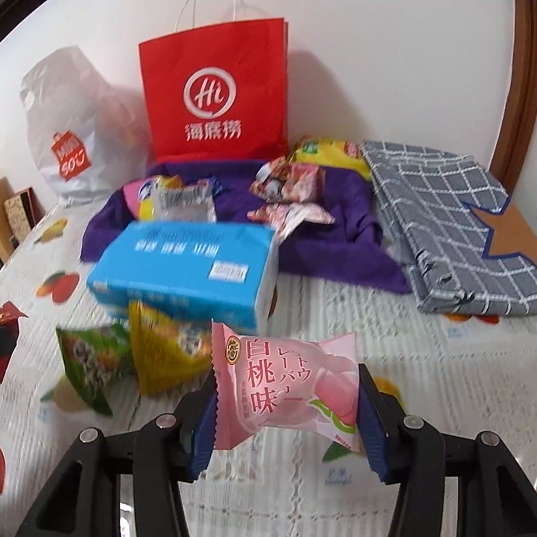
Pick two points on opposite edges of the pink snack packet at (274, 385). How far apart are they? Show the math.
Physical span ≈ 5.4 cm
Opposite edges: (216, 385), (358, 387)
Span in the image = √((358 - 216)² + (387 - 385)²) = 142 px
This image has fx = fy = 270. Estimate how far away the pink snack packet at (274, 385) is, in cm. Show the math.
Depth = focal length × physical span / span in the image = 270 × 5.4 / 142 = 10.3 cm
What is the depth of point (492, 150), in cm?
41.0
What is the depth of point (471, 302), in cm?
21.8
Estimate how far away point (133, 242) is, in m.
0.207
